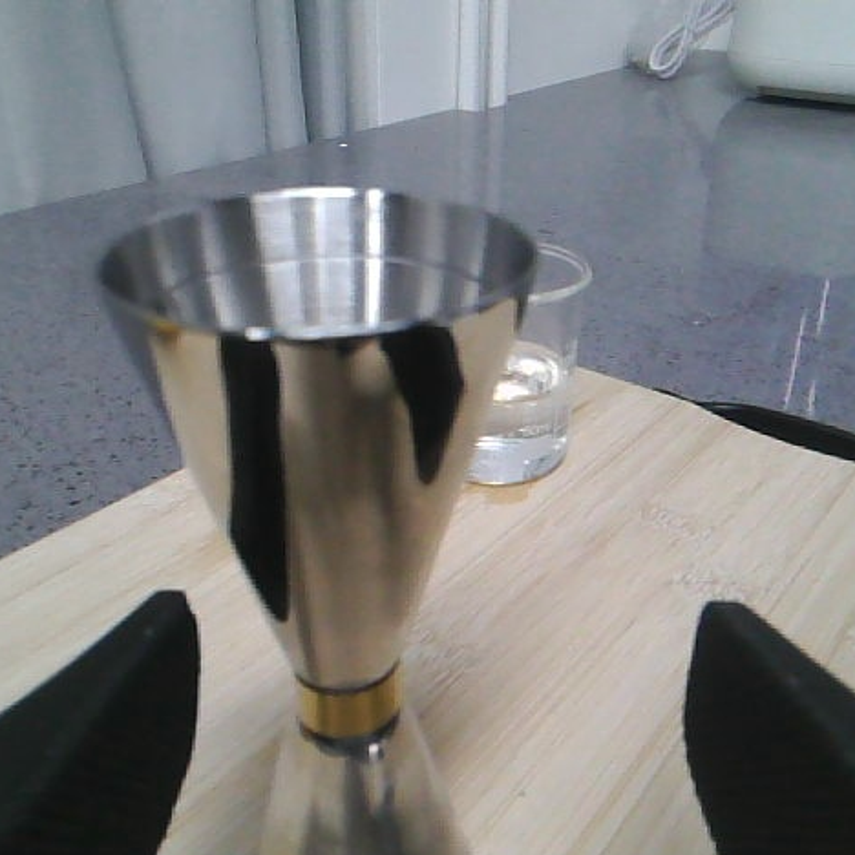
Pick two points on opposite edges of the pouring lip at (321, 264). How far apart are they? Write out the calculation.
Real size: about 4.6 cm
Endpoints: (99, 264), (536, 264)
Size in the image = 536 - 99 = 437 px
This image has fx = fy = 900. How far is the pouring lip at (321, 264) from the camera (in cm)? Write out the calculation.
Distance from the camera = focal length * real size / size in the image = 900 * 4.6 / 437 = 9.5 cm
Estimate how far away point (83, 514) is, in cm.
27.9
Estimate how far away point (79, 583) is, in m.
0.225
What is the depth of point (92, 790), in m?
0.084
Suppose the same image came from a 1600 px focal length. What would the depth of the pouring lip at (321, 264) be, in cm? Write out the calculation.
Distance from the camera = focal length * real size / size in the image = 1600 * 4.6 / 437 = 16.8 cm
